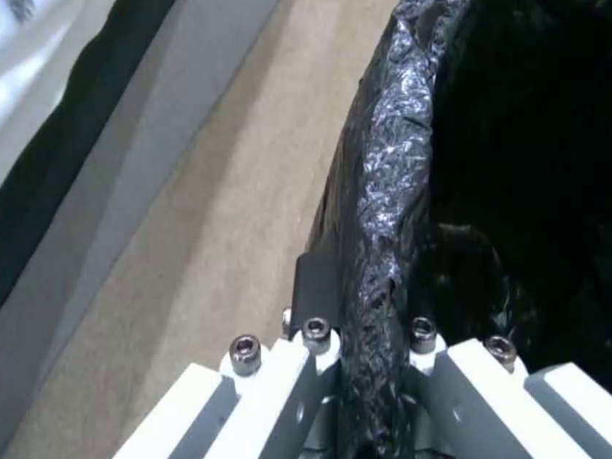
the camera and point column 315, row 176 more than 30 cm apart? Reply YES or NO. YES
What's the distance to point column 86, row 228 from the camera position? Depth: 48.6 cm.
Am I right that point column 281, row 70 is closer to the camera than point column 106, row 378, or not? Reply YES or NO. NO
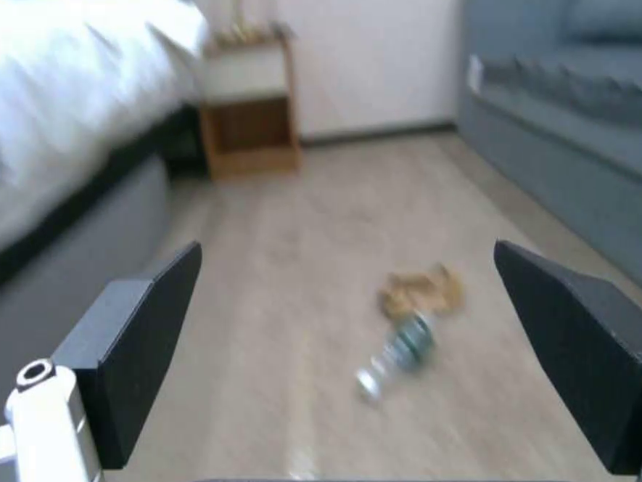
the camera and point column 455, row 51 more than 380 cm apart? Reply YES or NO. NO
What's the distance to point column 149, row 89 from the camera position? Depth: 105.8 cm.
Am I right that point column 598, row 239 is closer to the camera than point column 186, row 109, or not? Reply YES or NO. YES
